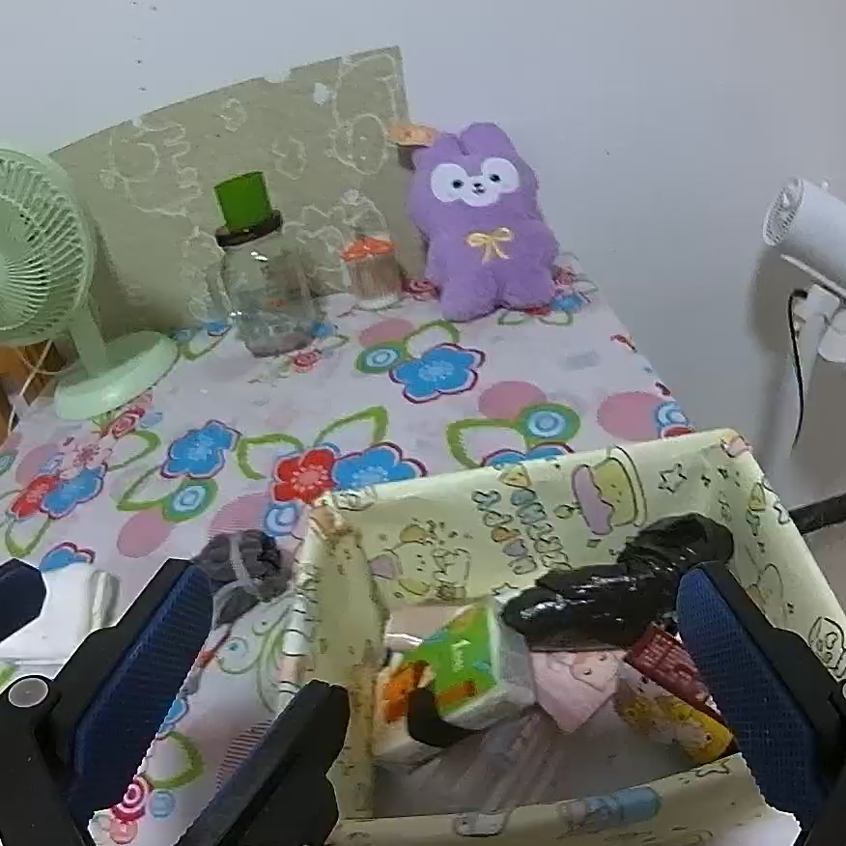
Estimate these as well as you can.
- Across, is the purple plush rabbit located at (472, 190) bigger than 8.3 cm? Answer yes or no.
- Yes.
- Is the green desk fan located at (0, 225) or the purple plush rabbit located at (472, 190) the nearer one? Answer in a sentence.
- Looking at the green desk fan located at (0, 225) and the purple plush rabbit located at (472, 190), what sits nearer the lens is the green desk fan.
